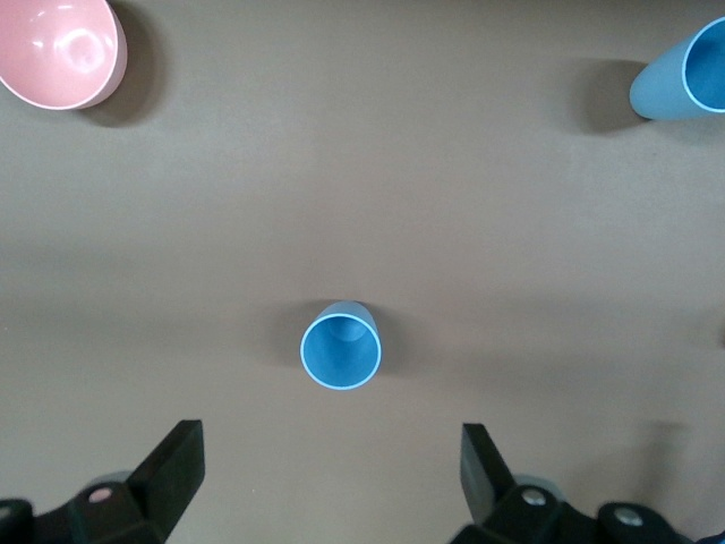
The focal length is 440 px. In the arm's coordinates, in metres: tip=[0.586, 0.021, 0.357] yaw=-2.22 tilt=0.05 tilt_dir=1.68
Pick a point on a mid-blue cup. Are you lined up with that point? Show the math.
Mid-blue cup: pixel (341, 350)
Spot straight below the gripper: (363, 279)
Offset right in the image ≈ -0.028 m
Offset up in the image ≈ -0.081 m
Image right, in the arm's axes = (cos(yaw), sin(yaw)) = (cos(-2.22), sin(-2.22)) = (-0.605, -0.797)
Image up, in the arm's axes = (-sin(yaw), cos(yaw)) = (0.797, -0.605)
Move = offset right * image right + offset up * image up = -0.028 * (-0.605, -0.797) + (-0.081) * (0.797, -0.605) = (-0.048, 0.071) m
New position = tip + move = (0.586, 0.021) + (-0.048, 0.071) = (0.538, 0.092) m
Distance to move = sqrt((-0.048)^2 + 0.071^2) = 0.086 m
Lined up (within 0.02 m)? 0.086 >= 0.02, so no
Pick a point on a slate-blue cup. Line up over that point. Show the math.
Slate-blue cup: pixel (681, 85)
Spot straight below the gripper: (363, 279)
Offset right in the image ≈ 0.284 m
Offset up in the image ≈ 0.188 m
Image right, in the arm's axes = (cos(yaw), sin(yaw)) = (cos(-2.22), sin(-2.22)) = (-0.605, -0.797)
Image up, in the arm's axes = (-sin(yaw), cos(yaw)) = (0.797, -0.605)
Move = offset right * image right + offset up * image up = 0.284 * (-0.605, -0.797) + 0.188 * (0.797, -0.605) = (-0.022, -0.340) m
New position = tip + move = (0.586, 0.021) + (-0.022, -0.340) = (0.564, -0.319) m
Distance to move = sqrt((-0.022)^2 + (-0.340)^2) = 0.341 m
Already lined up (within 0.02 m)? 0.341 >= 0.02, so no
